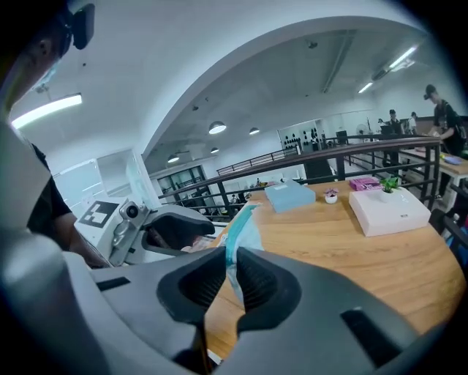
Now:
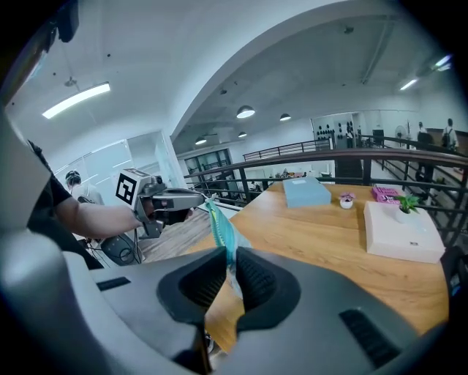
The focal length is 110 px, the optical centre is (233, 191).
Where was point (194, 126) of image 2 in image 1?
[166, 144]
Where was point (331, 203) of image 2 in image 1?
[317, 201]
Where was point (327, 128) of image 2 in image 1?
[293, 137]
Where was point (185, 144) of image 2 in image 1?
[157, 163]
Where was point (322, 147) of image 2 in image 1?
[291, 155]
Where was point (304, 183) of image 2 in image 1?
[286, 187]
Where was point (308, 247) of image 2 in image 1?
[309, 246]
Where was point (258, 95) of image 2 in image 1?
[228, 111]
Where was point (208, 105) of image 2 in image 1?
[179, 122]
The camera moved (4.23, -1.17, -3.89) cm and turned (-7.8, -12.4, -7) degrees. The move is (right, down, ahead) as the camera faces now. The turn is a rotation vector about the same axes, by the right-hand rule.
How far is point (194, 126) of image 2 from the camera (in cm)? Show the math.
Same point in image 1: (166, 144)
Lens distortion: too large to triangulate
Depth by eye ≈ 487.3 cm
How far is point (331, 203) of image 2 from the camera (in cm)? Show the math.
Same point in image 1: (317, 201)
Lens distortion: too large to triangulate
Depth by eye ≈ 47.0 cm
